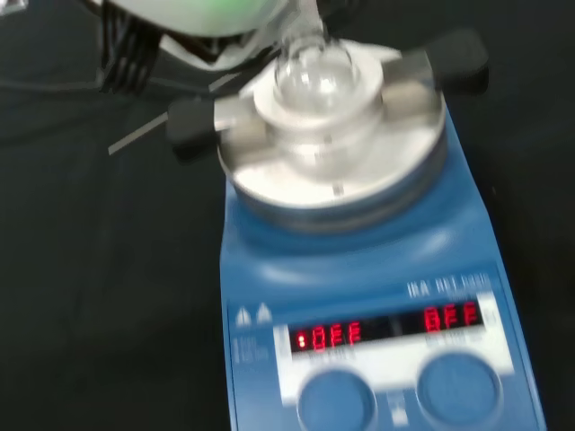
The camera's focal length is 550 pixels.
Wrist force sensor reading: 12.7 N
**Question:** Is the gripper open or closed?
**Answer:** It can't be told for certain, because the gripper is only partly in view and blurry.

**Question:** So how far away from us is the flask @ (314, 75) in this picture?
**Answer:** roughly 30.7 cm

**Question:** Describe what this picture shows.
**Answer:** A blue laboratory hot plate stirrer with two knobs and a red digital display sits on a dark surface, with a round glass vessel held in a metallic holder on top and part of a gripper at the upper edge.

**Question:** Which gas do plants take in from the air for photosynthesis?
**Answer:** Plants take in carbon dioxide for photosynthesis.

**Question:** Using depth, how far is the flask @ (314, 75) from the heater @ (377, 306)?
**Answer:** roughly 13.3 cm

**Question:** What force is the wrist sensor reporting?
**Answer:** 12.7 N

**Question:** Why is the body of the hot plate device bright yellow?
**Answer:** The body of the device is actually blue, not yellow.

**Question:** distance from camera to the surface at (287, 232)?
**Answer:** roughly 33.7 cm

